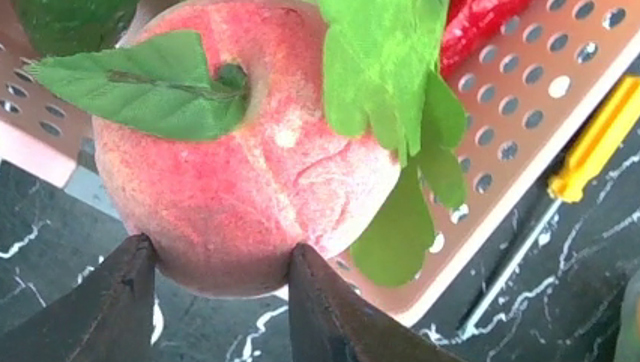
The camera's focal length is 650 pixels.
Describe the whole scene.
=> A gripper with two dark fingers is at a red-pink artificial peach with a green leaf, above a pink perforated basket. Green leafy pieces and part of a shiny red item are also in or over the basket. The basket sits on a dark marble-patterned surface, with a yellow-handled screwdriver lying to the right.
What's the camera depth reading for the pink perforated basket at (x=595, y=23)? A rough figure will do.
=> 251 millimeters
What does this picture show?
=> It shows a robot gripper's dark fingers at a fake peach over a pink basket with holes, with a yellow-handled screwdriver nearby on a dark marbled surface.
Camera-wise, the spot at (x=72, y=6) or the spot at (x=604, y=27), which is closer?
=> the spot at (x=72, y=6)
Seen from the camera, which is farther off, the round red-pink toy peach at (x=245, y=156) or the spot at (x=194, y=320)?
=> the spot at (x=194, y=320)
